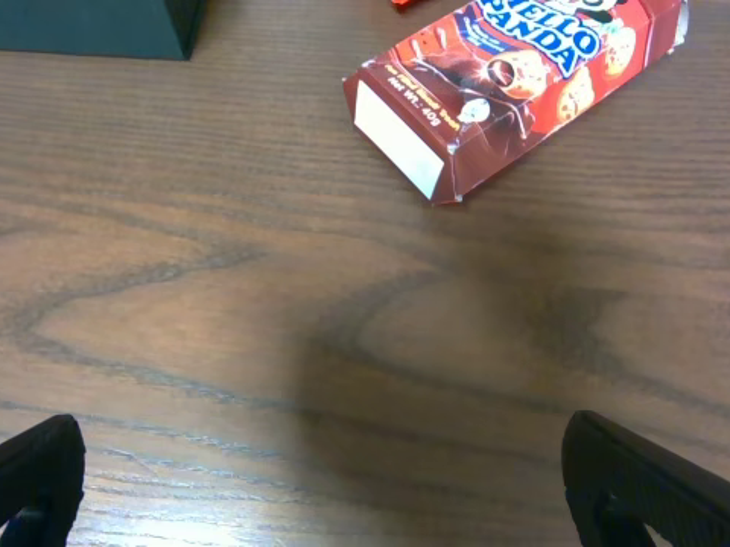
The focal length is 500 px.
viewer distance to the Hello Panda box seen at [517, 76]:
21 cm
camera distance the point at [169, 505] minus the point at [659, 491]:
11 cm
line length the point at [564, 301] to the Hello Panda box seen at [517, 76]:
10 cm
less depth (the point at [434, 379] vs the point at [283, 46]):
The point at [434, 379]
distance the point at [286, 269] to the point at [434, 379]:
8 cm
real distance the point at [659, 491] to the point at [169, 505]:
17 cm
